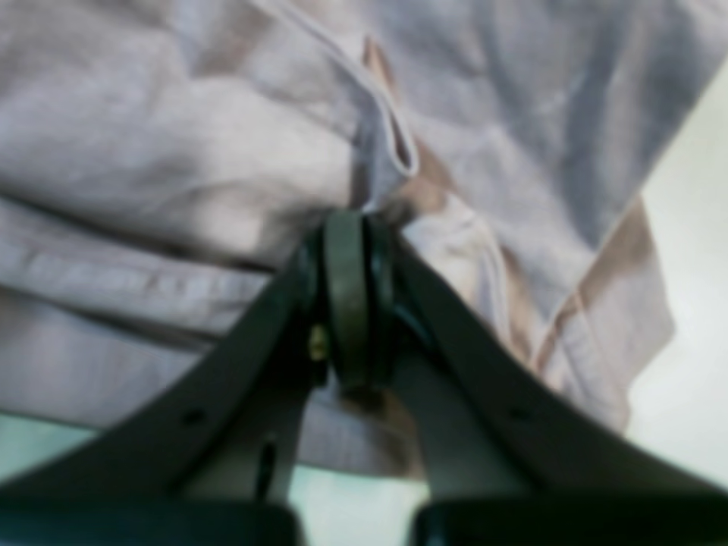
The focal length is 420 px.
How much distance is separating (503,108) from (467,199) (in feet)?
0.086

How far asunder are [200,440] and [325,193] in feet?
0.239

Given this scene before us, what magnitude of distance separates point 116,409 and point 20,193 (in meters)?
0.066

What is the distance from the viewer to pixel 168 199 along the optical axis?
11.2 cm

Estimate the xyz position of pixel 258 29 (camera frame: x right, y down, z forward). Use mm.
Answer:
(-28, -65, 110)

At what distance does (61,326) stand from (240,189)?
0.067m

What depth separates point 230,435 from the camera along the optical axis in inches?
2.28

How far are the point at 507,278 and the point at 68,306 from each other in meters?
0.123

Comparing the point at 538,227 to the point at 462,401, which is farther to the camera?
the point at 538,227

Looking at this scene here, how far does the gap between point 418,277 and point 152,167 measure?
0.077m

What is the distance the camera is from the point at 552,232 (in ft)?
0.363

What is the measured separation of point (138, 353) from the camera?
0.119 meters

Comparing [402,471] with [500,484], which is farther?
[402,471]

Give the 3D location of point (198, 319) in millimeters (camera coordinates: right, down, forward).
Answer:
(-46, 13, 114)

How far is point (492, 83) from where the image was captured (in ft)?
0.363

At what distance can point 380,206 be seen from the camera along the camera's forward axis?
0.111 metres

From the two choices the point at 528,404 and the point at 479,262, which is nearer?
the point at 528,404

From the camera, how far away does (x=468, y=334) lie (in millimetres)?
75

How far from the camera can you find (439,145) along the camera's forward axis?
0.374 feet

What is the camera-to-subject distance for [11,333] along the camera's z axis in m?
0.121

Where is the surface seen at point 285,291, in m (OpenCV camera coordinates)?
(-0.017, 0.004, 0.088)
